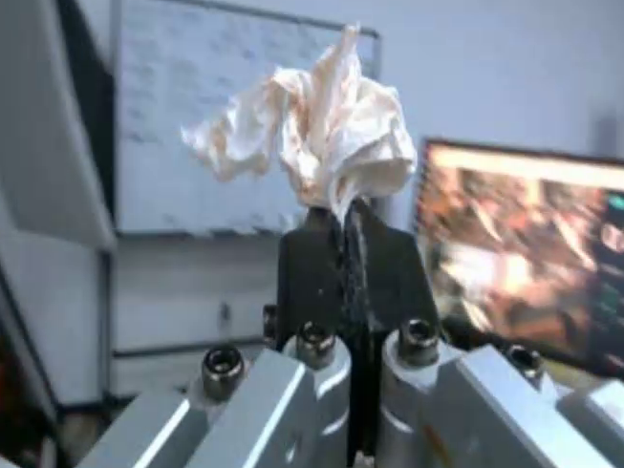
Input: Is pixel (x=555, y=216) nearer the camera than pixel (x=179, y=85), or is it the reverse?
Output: pixel (x=555, y=216)
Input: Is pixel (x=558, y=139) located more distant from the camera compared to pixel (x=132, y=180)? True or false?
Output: true
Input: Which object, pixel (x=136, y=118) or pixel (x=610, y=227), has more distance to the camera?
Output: pixel (x=136, y=118)
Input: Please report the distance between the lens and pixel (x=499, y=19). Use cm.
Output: 351
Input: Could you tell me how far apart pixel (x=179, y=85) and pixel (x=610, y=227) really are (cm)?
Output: 215
